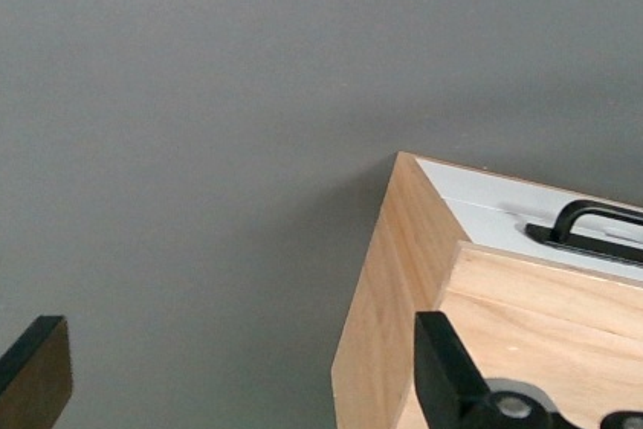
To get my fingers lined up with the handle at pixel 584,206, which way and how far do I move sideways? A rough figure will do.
It comes to 226 mm right.
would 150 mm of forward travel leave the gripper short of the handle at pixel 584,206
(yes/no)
yes
